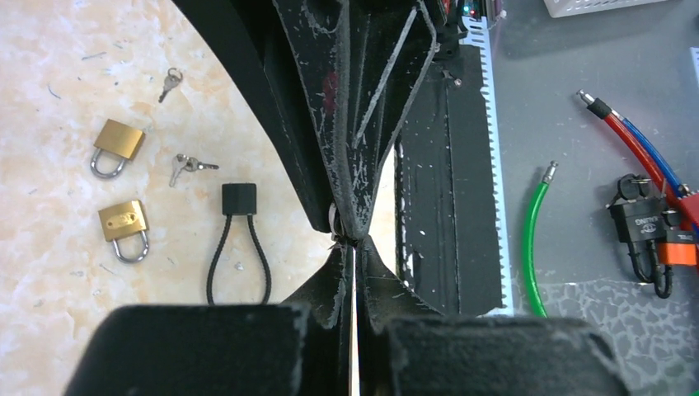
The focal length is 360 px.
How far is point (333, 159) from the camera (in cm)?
10.5
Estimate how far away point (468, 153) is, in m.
0.430
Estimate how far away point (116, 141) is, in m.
0.350
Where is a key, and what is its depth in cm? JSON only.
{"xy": [173, 78], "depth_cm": 38.6}
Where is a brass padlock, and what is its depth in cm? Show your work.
Position in the image: (119, 139)
Edge pixels: (99, 177), (127, 126)
Span in the image = sqrt((127 - 99)**2 + (177 - 126)**2) = 58 px
Actual span ~ 5.8 cm
Depth = focal length * actual span / span in the image = 360 * 5.8 / 58 = 36.0 cm
